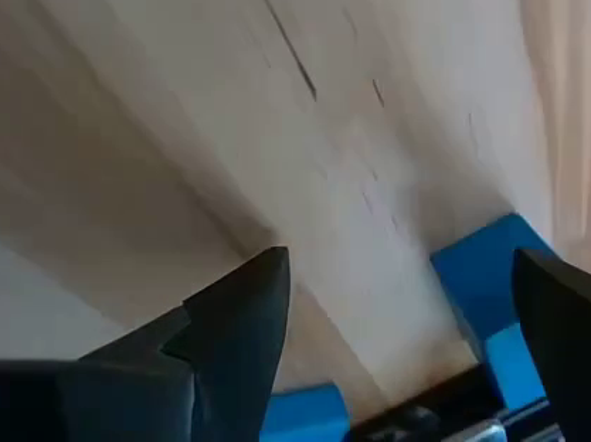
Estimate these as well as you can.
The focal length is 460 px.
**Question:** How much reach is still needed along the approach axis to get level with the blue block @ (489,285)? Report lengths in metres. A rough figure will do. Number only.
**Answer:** 0.01

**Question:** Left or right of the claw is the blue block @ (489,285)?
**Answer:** right

